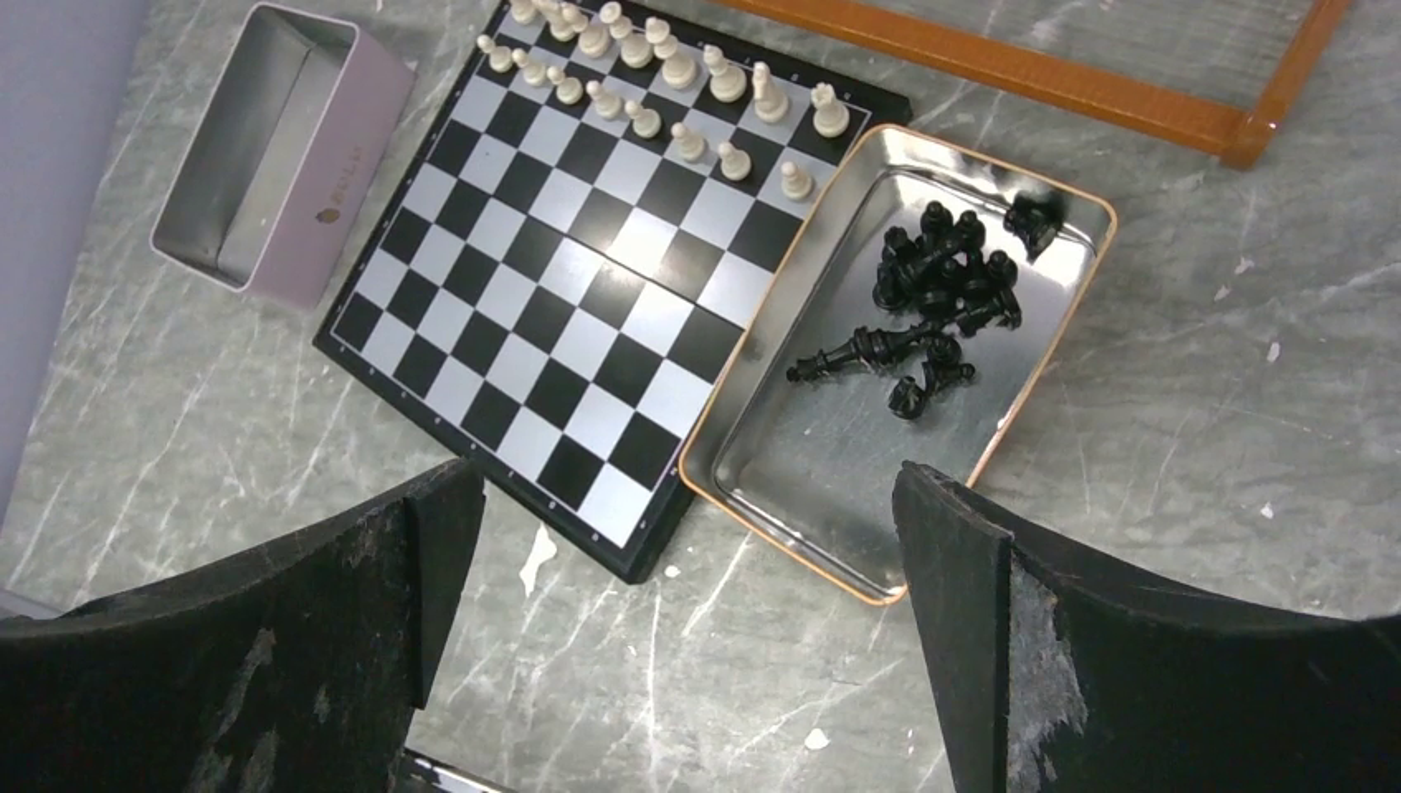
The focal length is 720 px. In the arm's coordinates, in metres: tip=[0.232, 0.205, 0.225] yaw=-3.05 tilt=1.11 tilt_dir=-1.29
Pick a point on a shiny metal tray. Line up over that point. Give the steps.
Shiny metal tray: at (795, 453)
Where the gripper would land: (859, 518)
Offset right in the picture ≈ -0.031 m
Offset up in the picture ≈ 0.033 m
Picture right, in the arm's axes = (cos(yaw), sin(yaw)) = (cos(-3.05), sin(-3.05)) = (-0.996, -0.091)
Picture up, in the arm's axes = (-sin(yaw), cos(yaw)) = (0.091, -0.996)
Move = offset right · picture right + offset up · picture up = -0.031 · (-0.996, -0.091) + 0.033 · (0.091, -0.996) = (0.034, -0.030) m
Target = tip + move = (0.232, 0.205) + (0.034, -0.030) = (0.266, 0.175) m
Distance to move = √(0.034² + (-0.030)²) = 0.045 m
Lined up already (within 0.02 m)? 0.045 ≥ 0.02, so no
